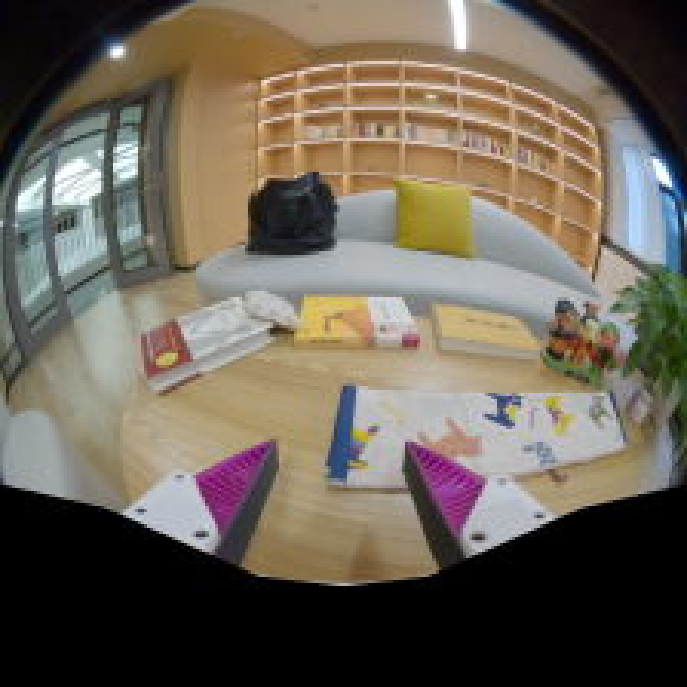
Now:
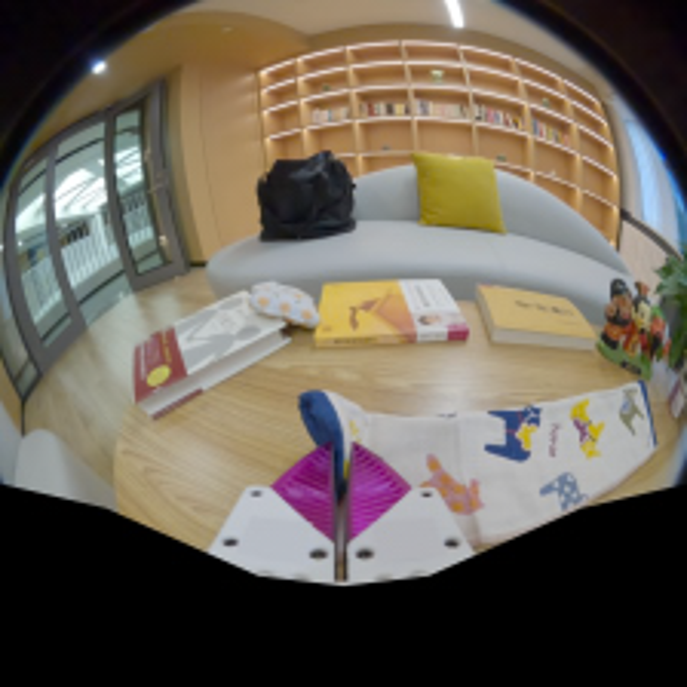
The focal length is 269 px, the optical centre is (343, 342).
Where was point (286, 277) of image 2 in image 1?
[270, 288]
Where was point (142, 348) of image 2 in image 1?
[148, 336]
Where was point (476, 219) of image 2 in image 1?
[448, 244]
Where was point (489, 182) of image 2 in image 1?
[464, 210]
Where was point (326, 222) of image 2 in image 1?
[309, 240]
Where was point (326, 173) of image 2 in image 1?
[313, 194]
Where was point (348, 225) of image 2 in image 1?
[328, 243]
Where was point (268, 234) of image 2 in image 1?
[255, 247]
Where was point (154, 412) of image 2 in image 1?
[160, 389]
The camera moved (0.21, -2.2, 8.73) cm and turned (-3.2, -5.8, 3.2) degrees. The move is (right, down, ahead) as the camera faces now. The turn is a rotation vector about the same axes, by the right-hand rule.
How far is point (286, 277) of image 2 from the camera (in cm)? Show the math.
Same point in image 1: (270, 288)
Lens distortion: small
With the camera's turn undone = (270, 288) rotated by (3.2, 5.8, -3.2) degrees = (295, 277)
Parallax in x = 295 - 286 = 9 px, too small to triangulate
Estimated depth ~ 75.1 cm
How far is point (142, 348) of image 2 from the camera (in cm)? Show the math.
Same point in image 1: (148, 336)
Lens distortion: too large to triangulate
Estimated depth ~ 31.4 cm
